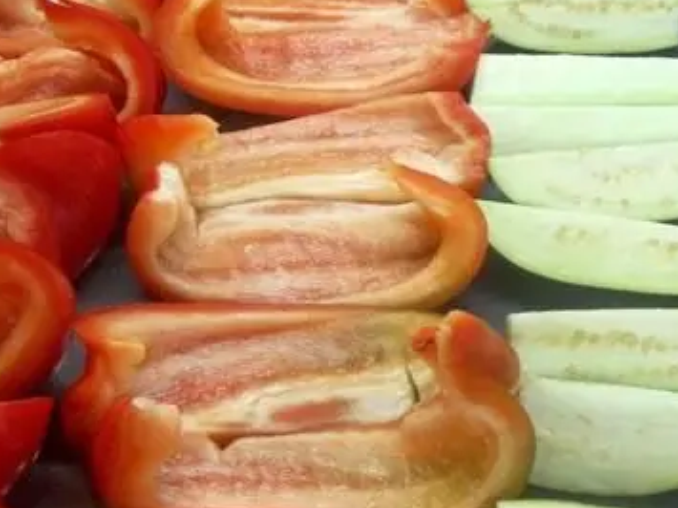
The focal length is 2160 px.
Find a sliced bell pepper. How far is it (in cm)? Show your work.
Position in the image: (302, 413)
Edge pixels: (69, 398), (531, 432)
Span in pixels = √((531 - 69)² + (432 - 398)²) = 463 px
Actual span ≈ 11.0 cm
Distance from the camera = focal length × actual span / span in pixels = 2160 × 11.0 / 463 = 51.3 cm
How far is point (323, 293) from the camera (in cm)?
55.8
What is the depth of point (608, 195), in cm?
58.5
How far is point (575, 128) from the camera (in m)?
0.607
